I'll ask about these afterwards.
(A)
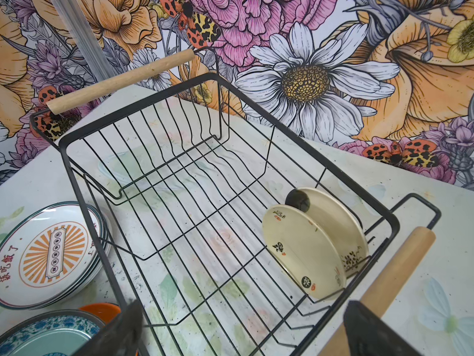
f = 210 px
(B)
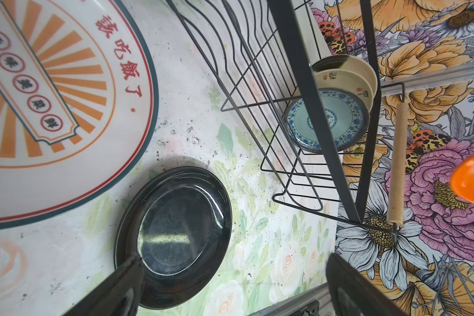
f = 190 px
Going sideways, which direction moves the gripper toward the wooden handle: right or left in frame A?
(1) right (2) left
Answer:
2
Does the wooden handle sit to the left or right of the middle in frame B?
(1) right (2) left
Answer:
1
